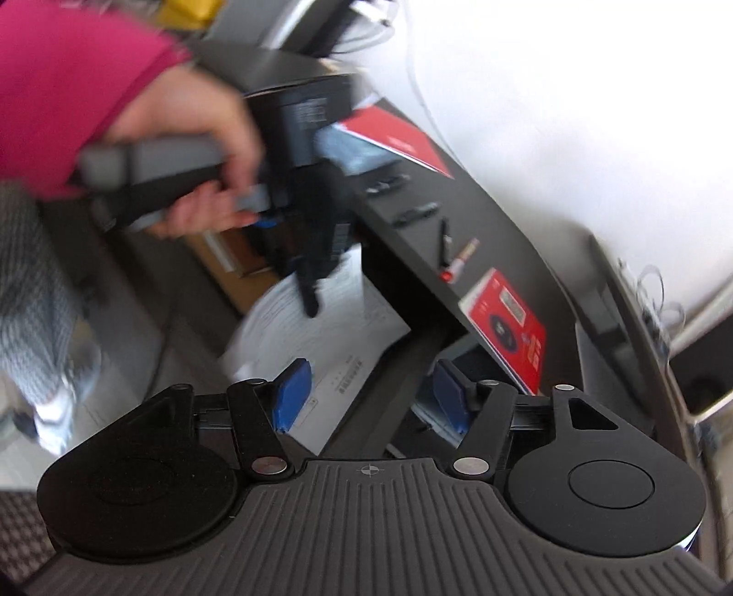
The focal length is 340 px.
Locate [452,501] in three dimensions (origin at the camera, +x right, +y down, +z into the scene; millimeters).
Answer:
(13, 34, 50)

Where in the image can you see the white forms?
[320,334]

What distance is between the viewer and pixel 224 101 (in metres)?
0.143

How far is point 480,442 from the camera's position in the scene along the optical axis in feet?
0.222

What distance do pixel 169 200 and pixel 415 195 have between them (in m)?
0.352

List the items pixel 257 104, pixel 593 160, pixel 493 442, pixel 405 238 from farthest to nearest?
pixel 593 160
pixel 405 238
pixel 257 104
pixel 493 442

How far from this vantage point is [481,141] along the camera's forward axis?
0.701 metres

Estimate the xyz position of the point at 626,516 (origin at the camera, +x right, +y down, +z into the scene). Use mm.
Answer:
(44, 37, 38)

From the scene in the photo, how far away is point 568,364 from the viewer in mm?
465

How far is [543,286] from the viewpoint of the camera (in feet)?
1.962

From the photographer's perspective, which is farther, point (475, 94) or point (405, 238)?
point (475, 94)

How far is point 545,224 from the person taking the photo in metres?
0.718

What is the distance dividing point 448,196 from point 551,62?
43.8 cm

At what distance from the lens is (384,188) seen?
400 mm

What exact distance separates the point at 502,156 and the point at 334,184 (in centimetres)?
65.2

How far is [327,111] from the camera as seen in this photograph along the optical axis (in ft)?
0.595

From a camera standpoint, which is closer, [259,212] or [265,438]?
[265,438]

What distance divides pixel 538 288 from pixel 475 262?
201 mm
